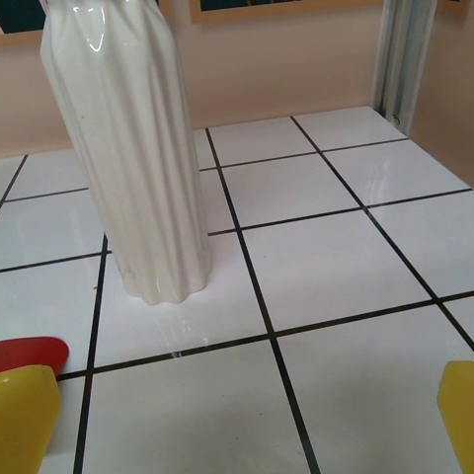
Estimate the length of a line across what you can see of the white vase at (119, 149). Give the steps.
Physical size ≈ 5.4 cm
Edges: (81, 163), (189, 124)
Apparent size = √((189 − 81)² + (163 − 124)²) = 115 px
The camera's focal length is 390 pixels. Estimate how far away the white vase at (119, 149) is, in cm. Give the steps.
Depth = focal length × physical size / apparent size = 390 × 5.4 / 115 = 18.3 cm
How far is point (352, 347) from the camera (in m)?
0.207
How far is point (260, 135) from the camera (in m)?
0.423
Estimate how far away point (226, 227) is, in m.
0.297
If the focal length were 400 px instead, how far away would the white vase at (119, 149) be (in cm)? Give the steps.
Depth = focal length × physical size / apparent size = 400 × 5.4 / 115 = 18.8 cm
